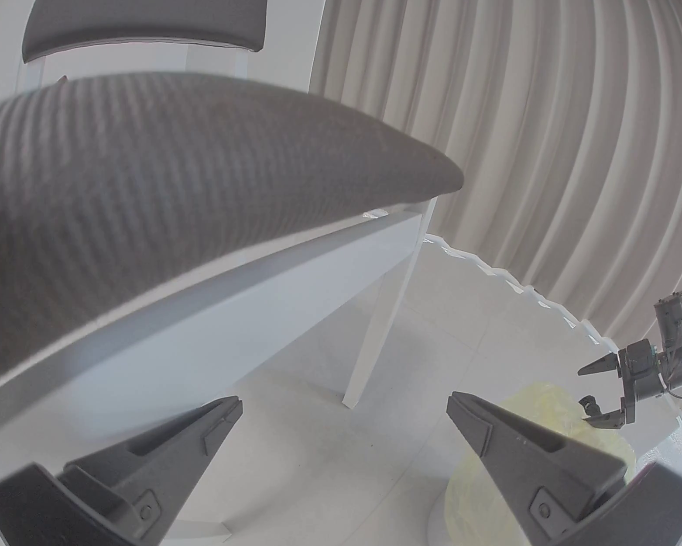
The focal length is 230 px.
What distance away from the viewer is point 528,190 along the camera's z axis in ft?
2.951

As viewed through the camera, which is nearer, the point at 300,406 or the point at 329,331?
the point at 300,406

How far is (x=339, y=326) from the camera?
619 millimetres

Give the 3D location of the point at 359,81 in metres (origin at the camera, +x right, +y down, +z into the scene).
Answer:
(0.132, -1.364, 1.340)

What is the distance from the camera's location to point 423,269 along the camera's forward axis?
3.289ft

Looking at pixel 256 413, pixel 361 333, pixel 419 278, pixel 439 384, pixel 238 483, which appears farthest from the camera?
pixel 419 278

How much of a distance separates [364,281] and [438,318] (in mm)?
654

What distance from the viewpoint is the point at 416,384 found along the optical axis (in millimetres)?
489

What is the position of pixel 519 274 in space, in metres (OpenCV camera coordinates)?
(0.969, -0.004, 1.037)

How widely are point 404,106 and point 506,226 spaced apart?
37.53 inches

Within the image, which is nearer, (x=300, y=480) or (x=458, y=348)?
(x=300, y=480)

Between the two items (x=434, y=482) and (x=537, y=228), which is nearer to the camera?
(x=434, y=482)

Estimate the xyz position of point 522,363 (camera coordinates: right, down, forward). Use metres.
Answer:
(0.594, 0.285, 0.580)

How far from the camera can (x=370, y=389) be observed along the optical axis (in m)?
0.467

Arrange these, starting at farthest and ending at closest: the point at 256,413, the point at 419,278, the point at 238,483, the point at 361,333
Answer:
the point at 419,278, the point at 361,333, the point at 256,413, the point at 238,483

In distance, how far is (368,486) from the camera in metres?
0.292

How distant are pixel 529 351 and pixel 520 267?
1.933 ft

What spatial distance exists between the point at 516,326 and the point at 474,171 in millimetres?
822

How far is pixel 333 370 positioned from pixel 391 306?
29.0 centimetres

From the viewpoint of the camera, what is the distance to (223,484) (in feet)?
0.828

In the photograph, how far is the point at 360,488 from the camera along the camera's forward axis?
0.944 ft

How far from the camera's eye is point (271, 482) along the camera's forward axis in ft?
0.904

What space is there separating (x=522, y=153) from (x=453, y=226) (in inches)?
22.21
